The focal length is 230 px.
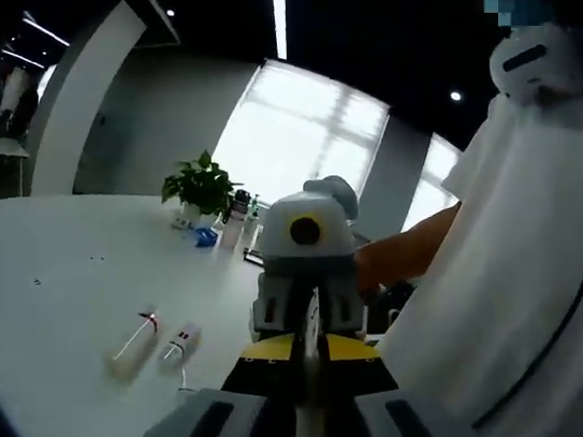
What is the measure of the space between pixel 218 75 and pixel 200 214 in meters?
2.265

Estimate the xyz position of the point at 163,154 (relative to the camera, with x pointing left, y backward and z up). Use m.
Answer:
(1.539, -2.346, 0.788)

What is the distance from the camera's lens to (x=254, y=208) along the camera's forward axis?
4.483ft

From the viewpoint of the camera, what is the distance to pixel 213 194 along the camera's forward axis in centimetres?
101.8

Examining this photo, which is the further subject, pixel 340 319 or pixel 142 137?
pixel 142 137

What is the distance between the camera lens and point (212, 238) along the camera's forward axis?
3.002ft

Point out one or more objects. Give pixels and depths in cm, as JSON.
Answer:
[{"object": "potted plant", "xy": [201, 185], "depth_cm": 99.1}, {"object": "longer tube", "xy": [134, 344], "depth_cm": 26.6}, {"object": "shorter tube", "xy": [180, 343], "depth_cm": 30.0}]

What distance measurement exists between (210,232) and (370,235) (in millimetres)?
2019

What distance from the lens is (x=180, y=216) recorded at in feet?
3.248

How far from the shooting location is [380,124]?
2.486 m

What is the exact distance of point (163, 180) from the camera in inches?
93.27

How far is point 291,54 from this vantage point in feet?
7.756

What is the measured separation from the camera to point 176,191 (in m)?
1.013

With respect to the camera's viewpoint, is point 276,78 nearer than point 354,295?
No

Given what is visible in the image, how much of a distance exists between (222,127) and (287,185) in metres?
1.017

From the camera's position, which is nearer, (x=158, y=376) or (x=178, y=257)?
(x=158, y=376)

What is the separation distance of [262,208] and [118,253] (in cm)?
202.0

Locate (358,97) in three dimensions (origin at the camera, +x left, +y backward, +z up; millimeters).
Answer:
(-801, -2459, 1527)
